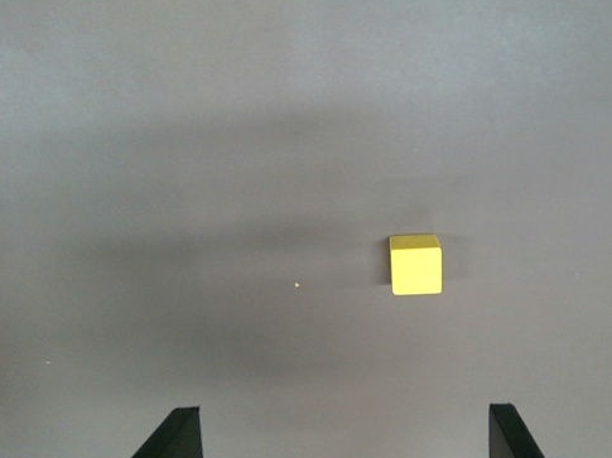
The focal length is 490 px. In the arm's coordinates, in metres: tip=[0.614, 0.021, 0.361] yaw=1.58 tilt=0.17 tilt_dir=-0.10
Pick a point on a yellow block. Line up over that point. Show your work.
Yellow block: at (415, 254)
Where the gripper would land: (370, 194)
Error right in the image: about 0.045 m
Error up in the image: about -0.050 m
Image right, in the arm's axes = (cos(yaw), sin(yaw)) = (cos(1.58), sin(1.58)) = (-0.009, 1.000)
Image up, in the arm's axes = (-sin(yaw), cos(yaw)) = (-1.000, -0.009)
Move = error right * image right + error up * image up = 0.045 * (-0.009, 1.000) + (-0.050) * (-1.000, -0.009) = (0.050, 0.045) m
New position = tip + move = (0.614, 0.021) + (0.050, 0.045) = (0.664, 0.066) m
Distance to move = sqrt(0.050^2 + 0.045^2) = 0.067 m
Lined up before the move (within 0.02 m)? 0.067 >= 0.02, so no
